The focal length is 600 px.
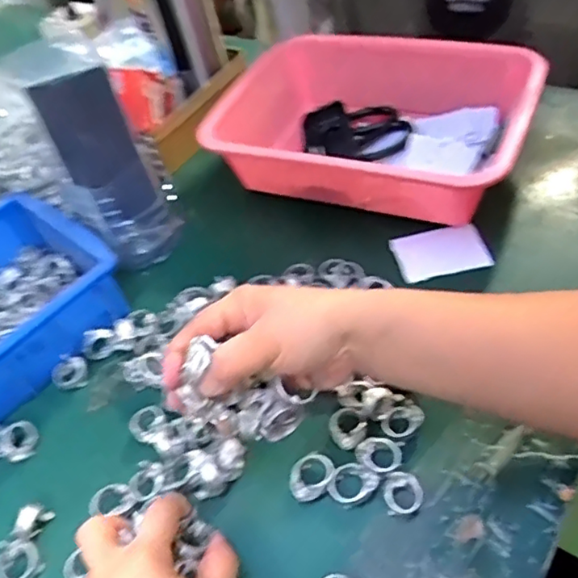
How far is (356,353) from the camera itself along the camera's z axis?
354 millimetres

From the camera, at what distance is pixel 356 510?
39.7cm

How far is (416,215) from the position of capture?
552 millimetres

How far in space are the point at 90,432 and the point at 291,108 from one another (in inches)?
16.54

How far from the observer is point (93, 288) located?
1.638 feet

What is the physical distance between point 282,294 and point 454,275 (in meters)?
0.233

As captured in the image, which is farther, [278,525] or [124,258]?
[124,258]

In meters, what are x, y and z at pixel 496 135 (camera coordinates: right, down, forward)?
(0.198, -0.147, 0.568)

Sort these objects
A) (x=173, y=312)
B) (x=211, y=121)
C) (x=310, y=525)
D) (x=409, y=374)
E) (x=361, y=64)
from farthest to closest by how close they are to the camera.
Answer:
(x=361, y=64)
(x=211, y=121)
(x=173, y=312)
(x=310, y=525)
(x=409, y=374)

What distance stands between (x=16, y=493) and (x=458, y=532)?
318mm

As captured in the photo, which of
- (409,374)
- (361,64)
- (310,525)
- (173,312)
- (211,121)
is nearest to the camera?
(409,374)

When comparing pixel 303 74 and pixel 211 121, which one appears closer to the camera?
pixel 211 121

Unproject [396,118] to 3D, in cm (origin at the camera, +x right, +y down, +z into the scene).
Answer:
(11.5, -18.2, 63.3)

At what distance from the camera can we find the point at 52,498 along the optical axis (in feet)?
1.448

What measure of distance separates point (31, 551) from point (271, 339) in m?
0.239

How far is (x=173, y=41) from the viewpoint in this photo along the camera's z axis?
2.194ft

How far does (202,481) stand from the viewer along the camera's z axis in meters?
0.409

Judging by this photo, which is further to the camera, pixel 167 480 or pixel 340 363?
pixel 167 480

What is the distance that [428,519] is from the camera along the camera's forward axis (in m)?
0.389

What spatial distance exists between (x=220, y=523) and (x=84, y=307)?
0.214 metres

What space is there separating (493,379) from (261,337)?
0.136 m

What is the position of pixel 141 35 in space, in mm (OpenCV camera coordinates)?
(-184, -316, 741)

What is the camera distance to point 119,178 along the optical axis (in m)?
0.551
